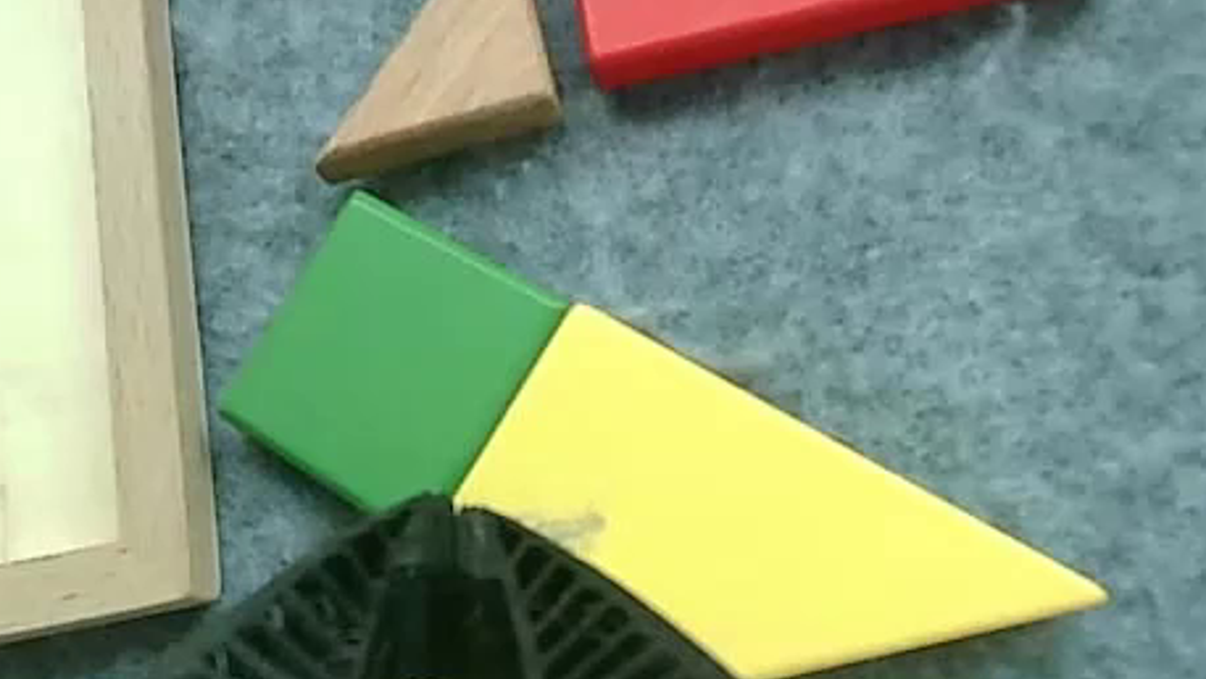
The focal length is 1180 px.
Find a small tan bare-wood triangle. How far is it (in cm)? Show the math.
Pixel: (467, 80)
Endpoints: (408, 31), (541, 125)
Apparent span = sqrt((541 - 408)^2 + (125 - 31)^2) = 163 px
True span ≈ 2.3 cm
Depth = focal length * true span / apparent span = 1180 * 2.3 / 163 = 16.7 cm
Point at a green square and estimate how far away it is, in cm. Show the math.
Pixel: (396, 351)
Endpoints: (317, 478), (460, 248)
Apparent span = sqrt((460 - 317)^2 + (478 - 248)^2) = 271 px
True span ≈ 3.5 cm
Depth = focal length * true span / apparent span = 1180 * 3.5 / 271 = 15.2 cm
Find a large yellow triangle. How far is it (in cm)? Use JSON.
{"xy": [778, 543], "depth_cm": 13.5}
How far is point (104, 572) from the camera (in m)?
0.151
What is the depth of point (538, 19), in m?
0.164
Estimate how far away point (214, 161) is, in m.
0.175
